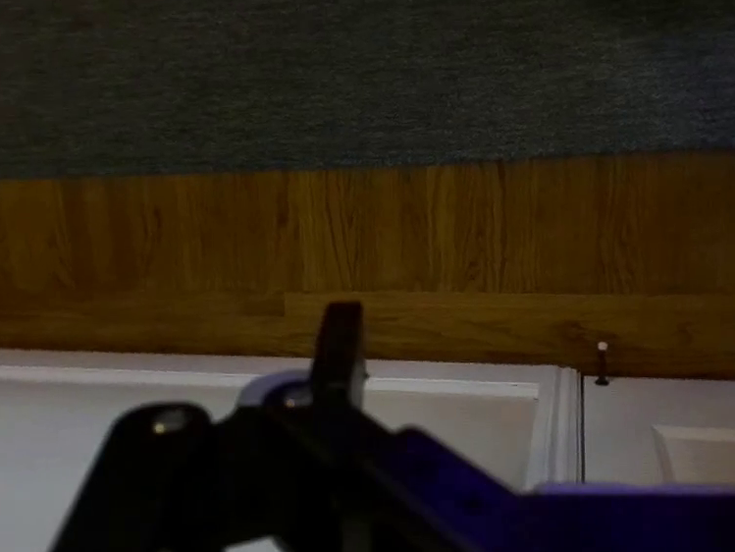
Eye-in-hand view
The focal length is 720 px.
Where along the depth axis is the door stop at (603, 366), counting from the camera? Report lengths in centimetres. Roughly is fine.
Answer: Depth: 143 cm.
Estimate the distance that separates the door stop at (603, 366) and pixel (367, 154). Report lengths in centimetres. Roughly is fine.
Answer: Best guess: 64 cm.
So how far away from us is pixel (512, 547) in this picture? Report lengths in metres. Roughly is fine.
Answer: Roughly 0.07 m from the viewpoint.
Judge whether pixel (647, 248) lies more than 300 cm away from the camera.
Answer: No.
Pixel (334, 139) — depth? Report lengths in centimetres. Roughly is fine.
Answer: Approximately 148 cm.
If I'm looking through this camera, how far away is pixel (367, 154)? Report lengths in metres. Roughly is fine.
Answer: Around 1.47 m.
